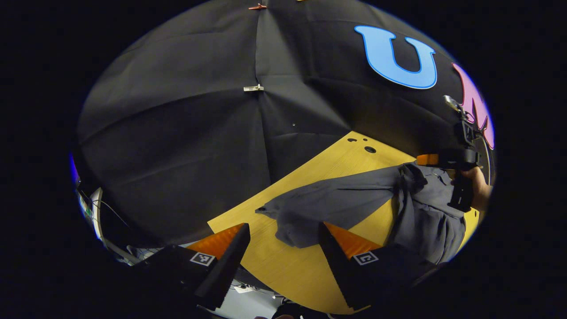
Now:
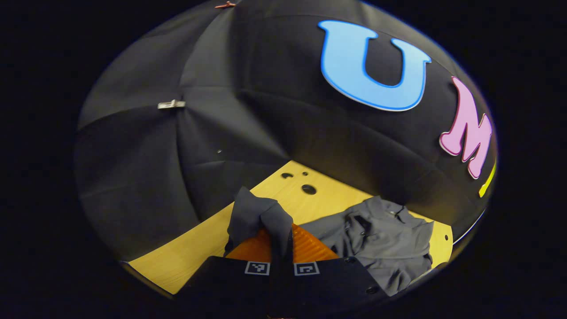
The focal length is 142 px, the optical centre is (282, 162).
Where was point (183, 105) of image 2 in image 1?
[263, 89]
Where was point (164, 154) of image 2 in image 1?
[247, 128]
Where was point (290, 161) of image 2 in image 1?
[351, 131]
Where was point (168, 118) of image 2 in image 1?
[250, 99]
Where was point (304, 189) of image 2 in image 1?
[367, 149]
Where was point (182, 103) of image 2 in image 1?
[262, 88]
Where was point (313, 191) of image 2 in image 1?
[374, 151]
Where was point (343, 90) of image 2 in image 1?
[386, 76]
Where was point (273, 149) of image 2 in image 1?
[338, 121]
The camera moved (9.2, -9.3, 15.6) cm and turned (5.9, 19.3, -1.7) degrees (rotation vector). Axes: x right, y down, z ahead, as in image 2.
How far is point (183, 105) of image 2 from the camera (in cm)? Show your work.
Same point in image 1: (263, 89)
Lens distortion: too large to triangulate
Estimated depth ≈ 38.4 cm
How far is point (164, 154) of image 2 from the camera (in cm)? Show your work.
Same point in image 1: (247, 128)
Lens distortion: too large to triangulate
Estimated depth ≈ 40.2 cm
